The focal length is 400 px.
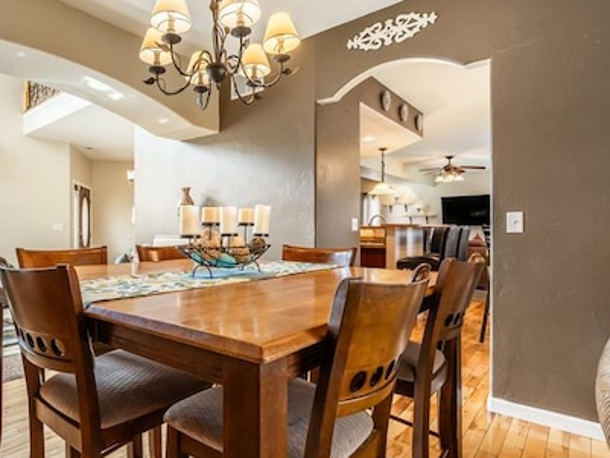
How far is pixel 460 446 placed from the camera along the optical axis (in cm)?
178

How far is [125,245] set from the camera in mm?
8185

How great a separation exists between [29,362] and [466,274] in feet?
4.64

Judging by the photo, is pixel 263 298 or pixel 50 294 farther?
pixel 263 298

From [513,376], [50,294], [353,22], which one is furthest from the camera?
[353,22]

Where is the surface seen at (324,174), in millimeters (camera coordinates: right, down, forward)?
(134, -472, 3493)

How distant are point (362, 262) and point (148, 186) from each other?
2.87m

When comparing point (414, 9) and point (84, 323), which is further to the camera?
point (414, 9)

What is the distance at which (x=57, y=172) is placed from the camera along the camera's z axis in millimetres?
6268

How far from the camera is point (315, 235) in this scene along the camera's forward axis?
133 inches

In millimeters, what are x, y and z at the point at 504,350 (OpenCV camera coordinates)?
(1094, 688, 2544)

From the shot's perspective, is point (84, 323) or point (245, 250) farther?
point (245, 250)

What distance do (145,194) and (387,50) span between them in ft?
10.0

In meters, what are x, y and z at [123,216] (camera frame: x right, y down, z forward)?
(-3.94, -0.27, 8.09)

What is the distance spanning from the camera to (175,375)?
1235mm

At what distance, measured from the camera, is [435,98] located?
502 cm

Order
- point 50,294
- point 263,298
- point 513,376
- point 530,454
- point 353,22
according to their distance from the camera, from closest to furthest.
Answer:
point 50,294 → point 263,298 → point 530,454 → point 513,376 → point 353,22

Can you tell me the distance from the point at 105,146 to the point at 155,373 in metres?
6.71

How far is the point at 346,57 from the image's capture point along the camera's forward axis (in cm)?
311

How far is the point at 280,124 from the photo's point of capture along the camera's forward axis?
3.50 metres

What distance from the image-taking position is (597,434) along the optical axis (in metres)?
2.32

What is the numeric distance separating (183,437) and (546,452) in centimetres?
189

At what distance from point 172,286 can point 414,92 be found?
165 inches
